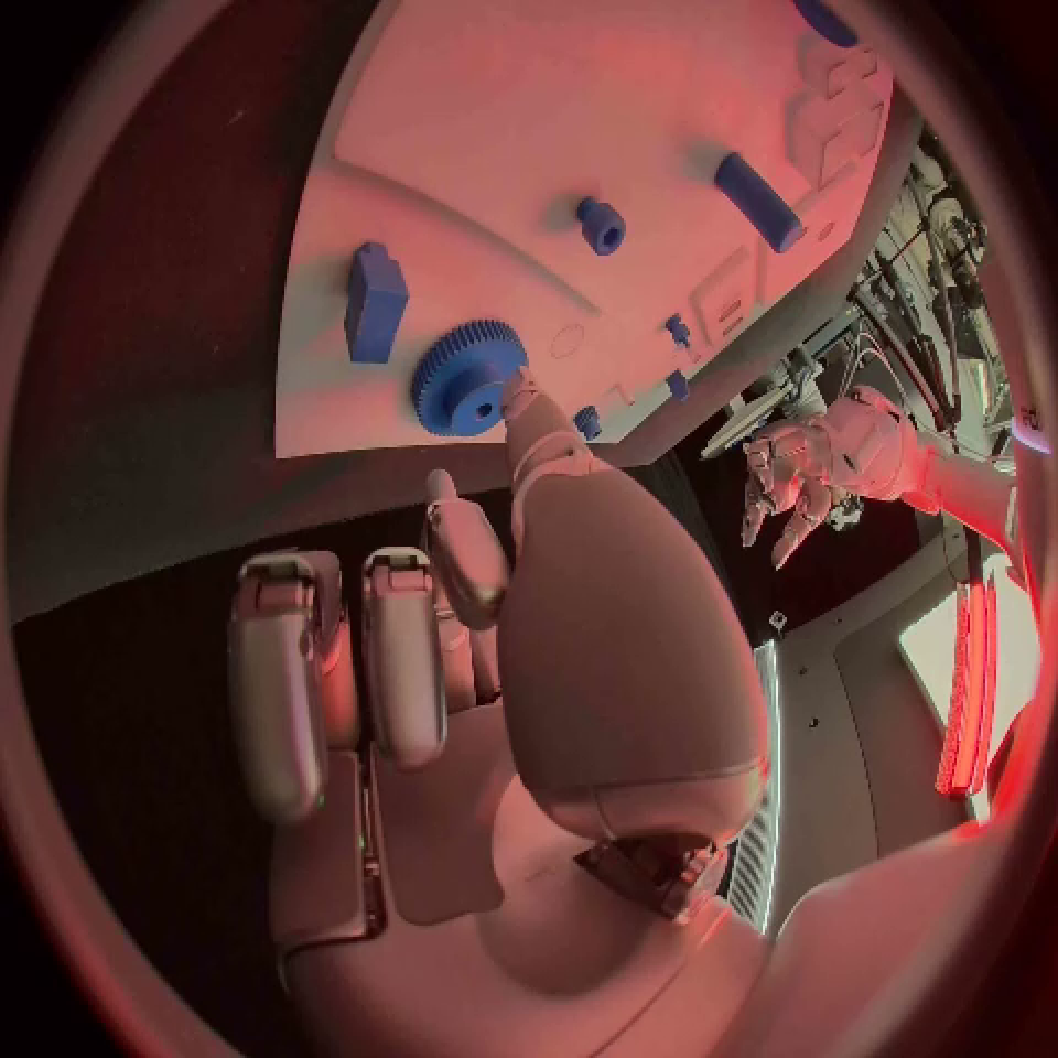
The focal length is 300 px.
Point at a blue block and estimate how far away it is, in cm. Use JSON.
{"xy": [373, 300], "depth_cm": 6.3}
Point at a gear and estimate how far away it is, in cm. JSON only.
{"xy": [466, 371], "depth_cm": 12.4}
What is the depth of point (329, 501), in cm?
17.6
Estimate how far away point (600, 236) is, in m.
0.075
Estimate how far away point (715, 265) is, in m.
0.147
